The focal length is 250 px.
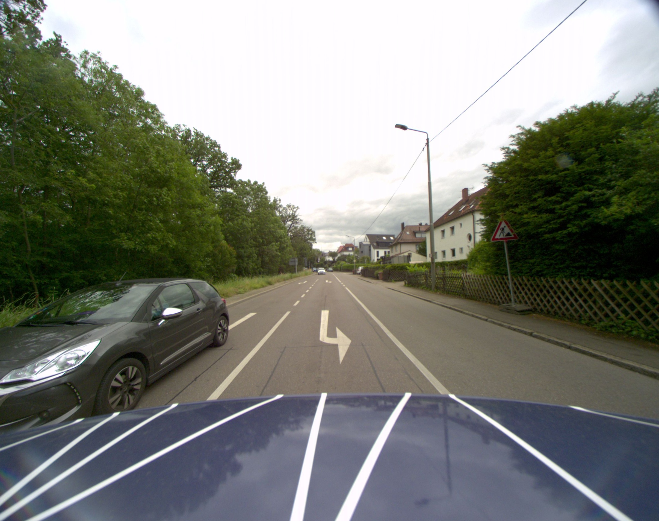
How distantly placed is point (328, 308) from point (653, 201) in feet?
27.5

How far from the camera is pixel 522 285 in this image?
749 centimetres

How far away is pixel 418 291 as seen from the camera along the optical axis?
15.3 meters

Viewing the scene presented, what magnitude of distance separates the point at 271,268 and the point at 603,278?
39.4 m

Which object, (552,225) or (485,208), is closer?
(552,225)

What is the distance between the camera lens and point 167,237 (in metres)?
14.7

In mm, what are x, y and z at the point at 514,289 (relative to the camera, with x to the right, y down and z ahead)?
(5720, 902, 7781)

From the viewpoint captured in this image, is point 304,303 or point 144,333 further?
point 304,303

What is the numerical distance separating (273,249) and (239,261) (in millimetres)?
5387

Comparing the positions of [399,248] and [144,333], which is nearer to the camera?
[144,333]

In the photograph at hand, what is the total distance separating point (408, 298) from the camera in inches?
500

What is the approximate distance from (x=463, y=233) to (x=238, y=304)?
27.4 meters

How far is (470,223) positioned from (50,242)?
33507 millimetres

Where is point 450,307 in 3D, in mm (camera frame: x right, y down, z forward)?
(4466, 1768, 9243)

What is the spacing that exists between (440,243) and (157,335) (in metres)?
37.2

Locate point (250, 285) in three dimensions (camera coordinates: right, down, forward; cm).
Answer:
(-587, 188, 1819)

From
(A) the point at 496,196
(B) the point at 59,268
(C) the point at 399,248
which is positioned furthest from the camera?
(C) the point at 399,248

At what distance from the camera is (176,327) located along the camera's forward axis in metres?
3.48

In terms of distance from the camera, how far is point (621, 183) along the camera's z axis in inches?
203

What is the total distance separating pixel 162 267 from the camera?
17.8 metres

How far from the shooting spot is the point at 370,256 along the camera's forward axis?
79.5m

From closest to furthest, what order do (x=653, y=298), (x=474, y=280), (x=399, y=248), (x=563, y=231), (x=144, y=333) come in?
(x=144, y=333) → (x=653, y=298) → (x=563, y=231) → (x=474, y=280) → (x=399, y=248)

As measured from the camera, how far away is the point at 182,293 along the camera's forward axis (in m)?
4.21
